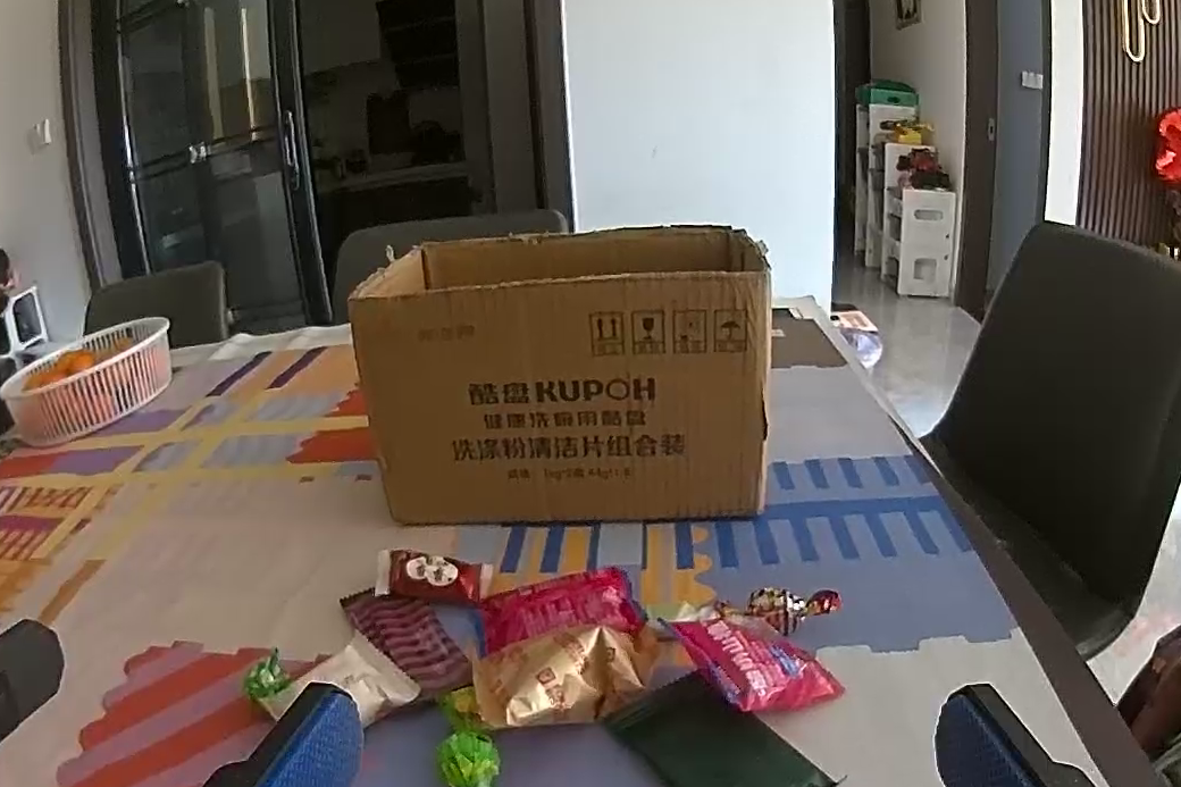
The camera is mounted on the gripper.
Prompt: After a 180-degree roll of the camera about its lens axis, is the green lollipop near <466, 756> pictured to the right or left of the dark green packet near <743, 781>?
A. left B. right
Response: B

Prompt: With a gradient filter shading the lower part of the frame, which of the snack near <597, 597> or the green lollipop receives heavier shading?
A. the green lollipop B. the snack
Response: A

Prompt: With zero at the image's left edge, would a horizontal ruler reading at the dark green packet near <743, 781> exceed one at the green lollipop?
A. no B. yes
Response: B

